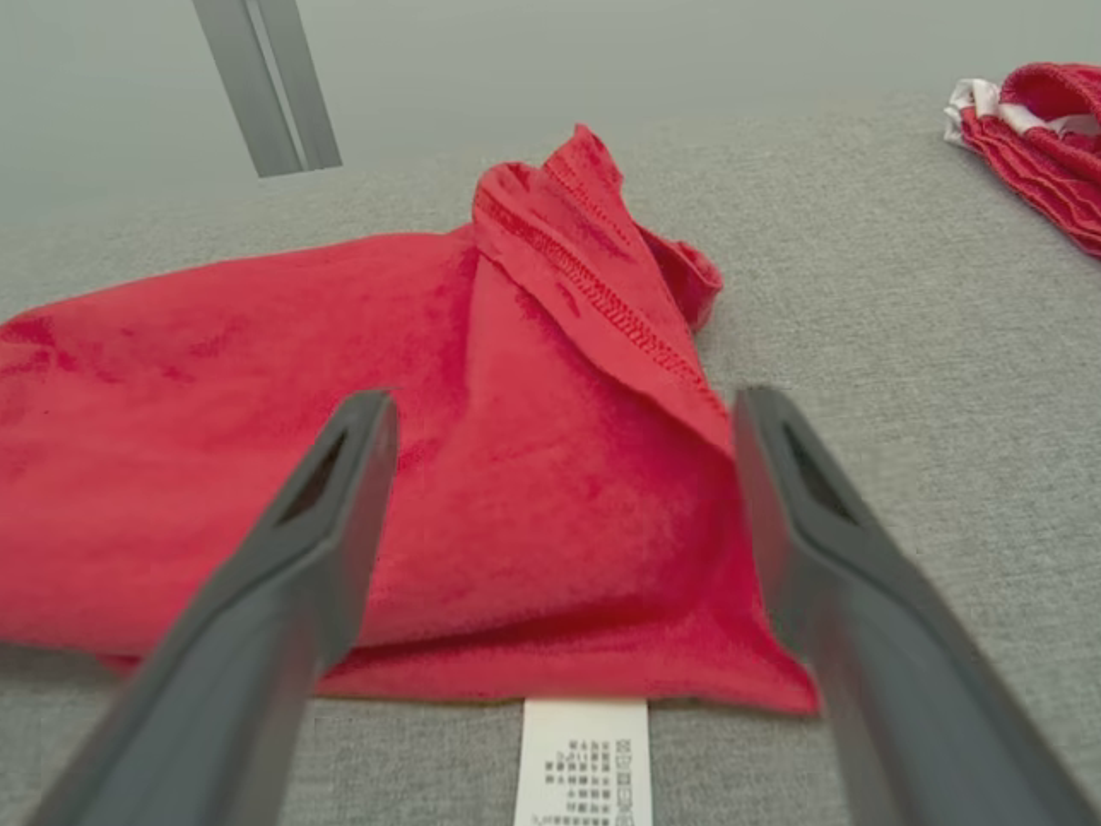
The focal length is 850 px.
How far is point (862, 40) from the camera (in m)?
0.699
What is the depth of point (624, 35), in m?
0.689
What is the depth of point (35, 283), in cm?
35.6
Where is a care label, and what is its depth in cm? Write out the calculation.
Location: (582, 753)
Edges: (520, 778), (648, 778)
Size in pixels = 648 - 520 = 128 px
Physical size: about 2.5 cm
Distance = focal length * physical size / size in pixels = 850 * 2.5 / 128 = 16.6 cm
